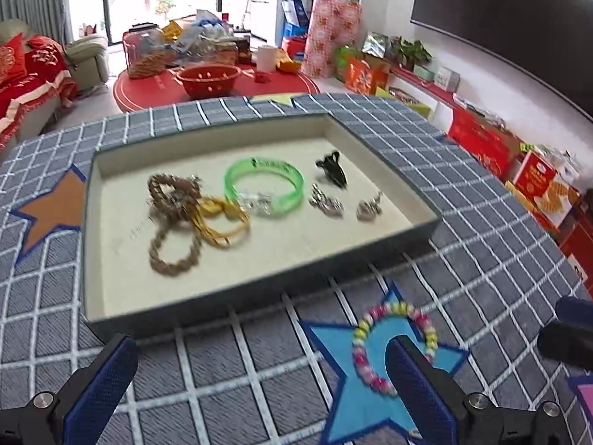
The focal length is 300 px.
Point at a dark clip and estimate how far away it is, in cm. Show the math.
Pixel: (333, 167)
Opposite edges: (326, 154), (334, 185)
Apparent size = √((334 - 326)² + (185 - 154)²) = 32 px
Physical size ≈ 3.3 cm
Depth = focal length · physical size / apparent size = 300 · 3.3 / 32 = 30.9 cm
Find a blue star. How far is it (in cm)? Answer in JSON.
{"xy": [374, 394], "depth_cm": 16.3}
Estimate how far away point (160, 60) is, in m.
0.917
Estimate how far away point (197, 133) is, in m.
0.307
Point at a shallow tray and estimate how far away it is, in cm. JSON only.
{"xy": [142, 312], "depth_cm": 15.8}
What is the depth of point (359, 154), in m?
0.316
